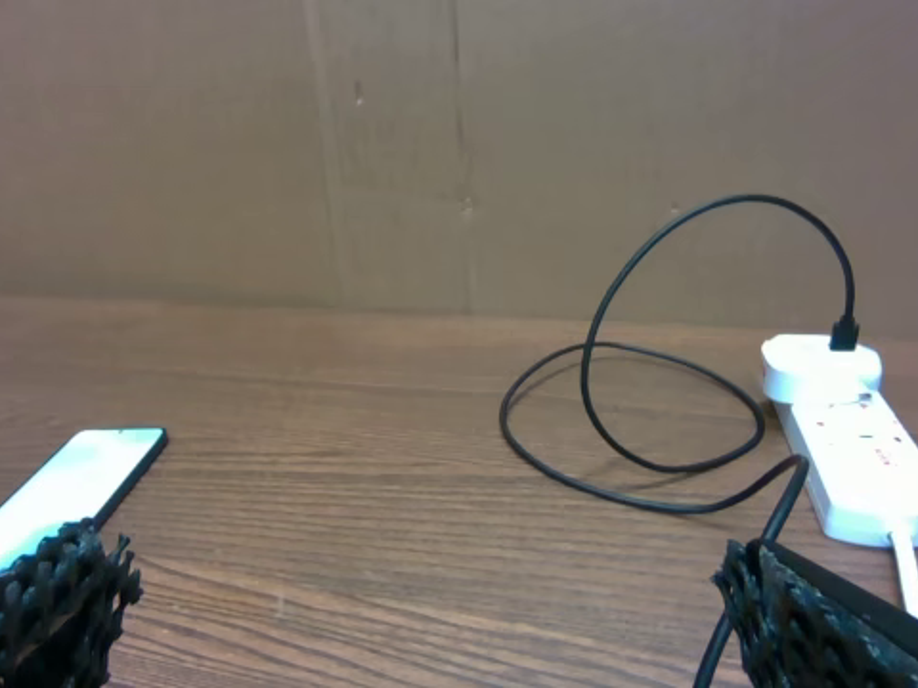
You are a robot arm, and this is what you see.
Does the phone at (90,471) appear on the right-hand side relative to the gripper?
No

The phone at (90,471): how far in front of the fingers, along the direction the hand points?
Roughly 27.9 centimeters

